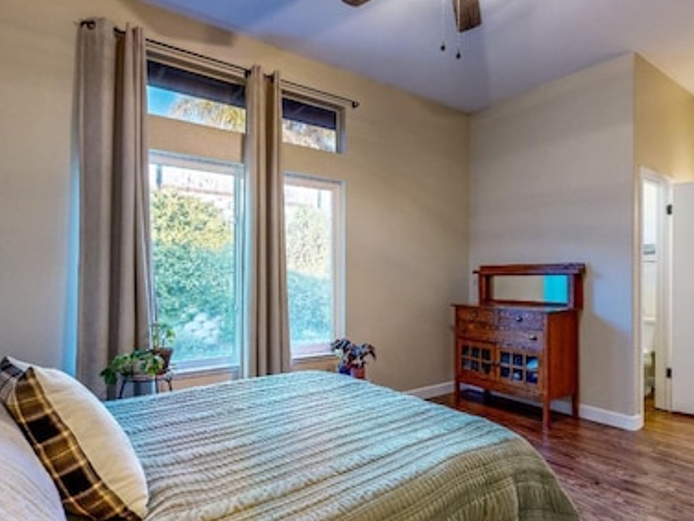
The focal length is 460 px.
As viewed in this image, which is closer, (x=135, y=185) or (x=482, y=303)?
(x=135, y=185)

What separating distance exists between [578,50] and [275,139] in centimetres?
232

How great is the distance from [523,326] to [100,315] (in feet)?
9.60

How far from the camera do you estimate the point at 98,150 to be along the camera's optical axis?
273cm

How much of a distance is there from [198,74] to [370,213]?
165 centimetres

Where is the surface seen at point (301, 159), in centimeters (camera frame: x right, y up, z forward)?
(-33, 77, 363)

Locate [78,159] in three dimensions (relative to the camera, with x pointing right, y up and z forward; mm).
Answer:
(-1536, 577, 2819)

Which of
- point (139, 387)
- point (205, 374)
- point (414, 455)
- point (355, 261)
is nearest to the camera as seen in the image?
point (414, 455)

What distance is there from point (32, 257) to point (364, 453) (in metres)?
2.29

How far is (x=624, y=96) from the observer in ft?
11.0

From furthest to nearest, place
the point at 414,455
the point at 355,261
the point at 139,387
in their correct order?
the point at 355,261 → the point at 139,387 → the point at 414,455

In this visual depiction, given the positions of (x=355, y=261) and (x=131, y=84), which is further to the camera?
(x=355, y=261)

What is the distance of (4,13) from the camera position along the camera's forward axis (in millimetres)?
2633

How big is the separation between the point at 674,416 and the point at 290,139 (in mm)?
3818

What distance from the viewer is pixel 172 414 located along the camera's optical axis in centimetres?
175

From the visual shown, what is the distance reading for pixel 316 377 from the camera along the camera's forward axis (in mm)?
2287

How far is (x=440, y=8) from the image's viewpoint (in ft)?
9.52

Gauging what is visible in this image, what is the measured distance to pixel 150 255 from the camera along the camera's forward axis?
2840 millimetres

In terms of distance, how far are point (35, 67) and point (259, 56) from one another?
1.37 m

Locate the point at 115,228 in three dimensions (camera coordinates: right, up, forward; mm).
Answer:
(-1321, 182, 2784)

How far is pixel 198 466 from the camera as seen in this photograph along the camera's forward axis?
1.28m

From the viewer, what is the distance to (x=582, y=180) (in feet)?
11.9

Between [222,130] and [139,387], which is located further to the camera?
[222,130]
